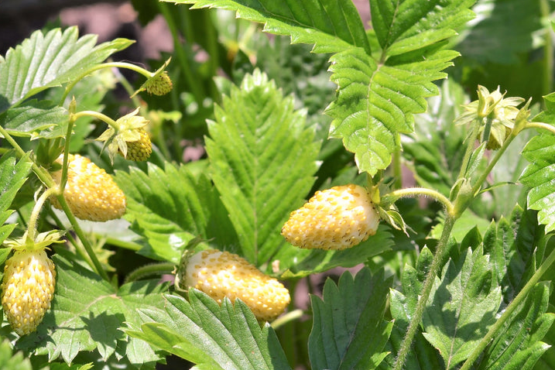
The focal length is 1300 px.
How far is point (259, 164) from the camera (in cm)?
23.2
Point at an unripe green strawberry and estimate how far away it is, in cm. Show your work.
Location: (236, 282)
Endpoints: (186, 262), (286, 305)
Apparent span = √((286 − 186)² + (305 − 262)²) = 109 px
Physical span ≈ 1.8 cm
Depth = focal length × physical span / apparent span = 1300 × 1.8 / 109 = 21.5 cm
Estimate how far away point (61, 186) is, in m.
0.21
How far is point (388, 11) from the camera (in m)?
0.22
